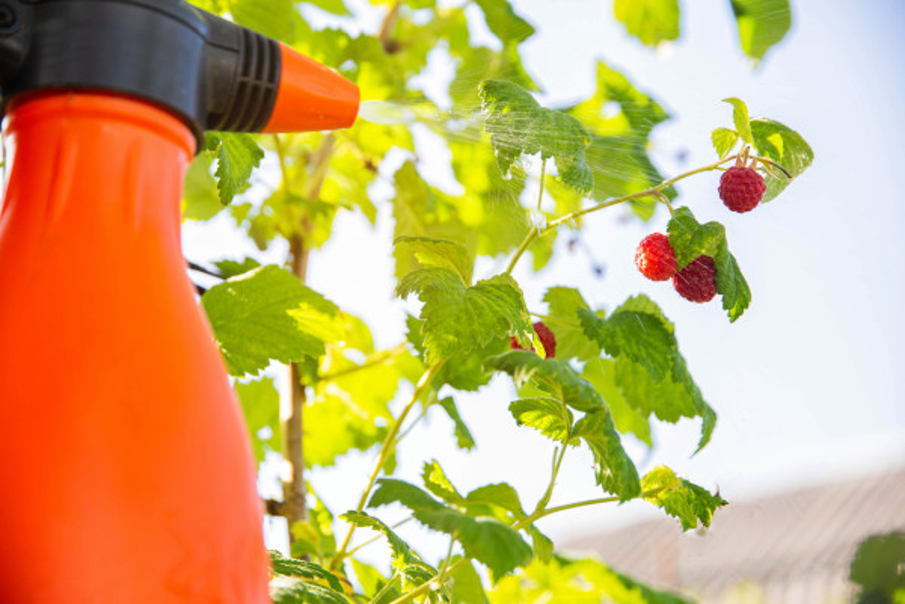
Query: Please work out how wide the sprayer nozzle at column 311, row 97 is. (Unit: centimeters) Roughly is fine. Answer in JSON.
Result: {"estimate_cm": 2}
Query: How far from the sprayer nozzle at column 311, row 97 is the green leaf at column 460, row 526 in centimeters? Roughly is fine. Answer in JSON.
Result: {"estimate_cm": 16}
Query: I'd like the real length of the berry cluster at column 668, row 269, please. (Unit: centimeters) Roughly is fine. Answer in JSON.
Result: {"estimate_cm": 4}
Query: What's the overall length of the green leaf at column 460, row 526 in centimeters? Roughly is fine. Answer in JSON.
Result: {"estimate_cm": 6}
